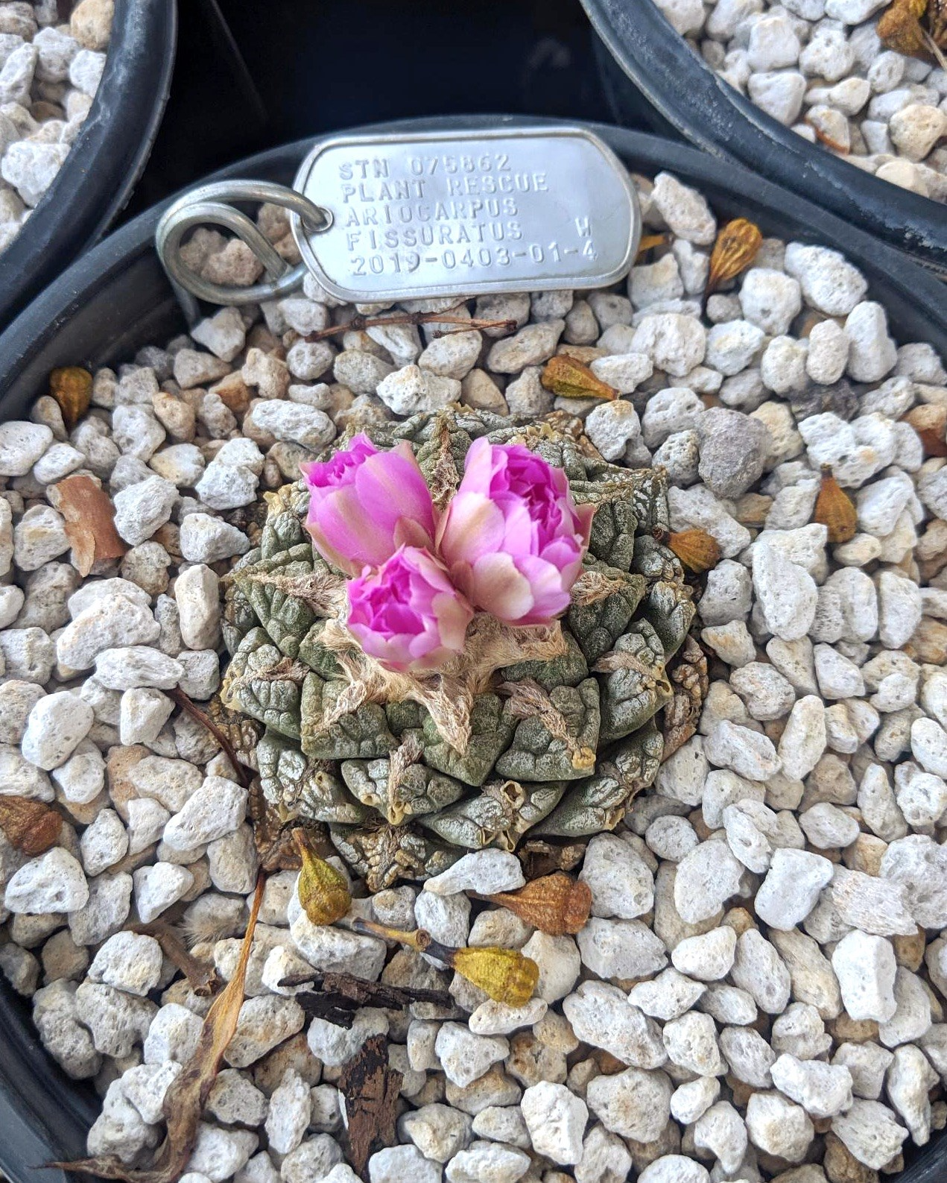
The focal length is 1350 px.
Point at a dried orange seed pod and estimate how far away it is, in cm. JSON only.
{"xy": [550, 904], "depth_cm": 18.7}
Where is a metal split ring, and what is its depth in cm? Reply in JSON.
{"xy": [245, 229], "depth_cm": 21.7}
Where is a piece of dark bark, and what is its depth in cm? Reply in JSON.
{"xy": [356, 997], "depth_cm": 18.2}
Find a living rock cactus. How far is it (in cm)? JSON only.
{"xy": [472, 713], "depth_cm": 18.3}
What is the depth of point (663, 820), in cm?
19.6
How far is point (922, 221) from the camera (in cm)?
22.9
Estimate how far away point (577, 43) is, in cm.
29.8
